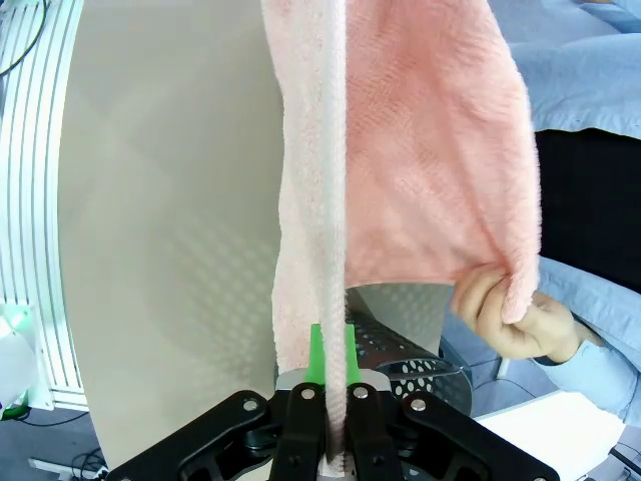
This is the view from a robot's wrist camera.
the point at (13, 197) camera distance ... 0.480 m.
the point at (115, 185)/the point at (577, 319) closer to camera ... The point at (577, 319).
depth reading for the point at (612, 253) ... 0.319 m.
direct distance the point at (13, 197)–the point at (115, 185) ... 0.307 m.
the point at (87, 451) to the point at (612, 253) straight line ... 2.089 m.
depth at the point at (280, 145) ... 0.455 m.
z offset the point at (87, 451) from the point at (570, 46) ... 1.001 m.
